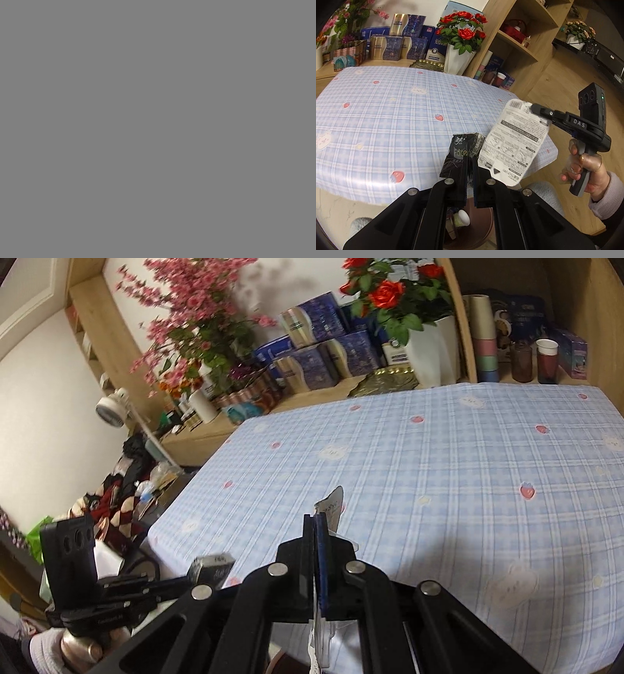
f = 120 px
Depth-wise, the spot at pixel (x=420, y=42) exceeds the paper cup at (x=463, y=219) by 162 millimeters.
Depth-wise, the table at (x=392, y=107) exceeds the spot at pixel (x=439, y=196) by 229 millimeters.
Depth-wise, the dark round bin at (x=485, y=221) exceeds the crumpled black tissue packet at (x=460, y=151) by 217 millimeters.
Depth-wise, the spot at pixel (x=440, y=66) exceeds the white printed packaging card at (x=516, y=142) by 506 millimeters.
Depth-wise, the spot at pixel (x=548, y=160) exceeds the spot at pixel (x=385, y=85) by 123 millimeters.
